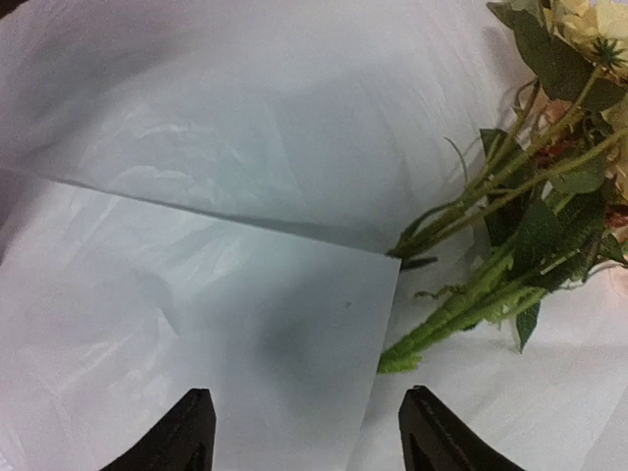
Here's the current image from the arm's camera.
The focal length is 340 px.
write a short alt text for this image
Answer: a bunch of flowers with green stems lying on pale, translucent sheets, with two dark gripper tips at the bottom edge.
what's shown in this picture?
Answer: a close view from a gripper of whitish, slightly wrinkled sheets, with leafy green stems and pale yellow flowers coming in from the right.
What distance separates point (207, 174) from the camera?
Answer: 12.4 cm
How far is the flowers at (535, 231) from me, looking through this camera?
Answer: 12.5 cm
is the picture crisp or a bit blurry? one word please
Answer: blurry
Depth estimate for the wrapping paper at (246, 129), please.
Answer: 12.8 cm
Kindly provide the distance between the flowers at (535, 231) and the wrapping paper at (246, 129).
Answer: 13.0 cm
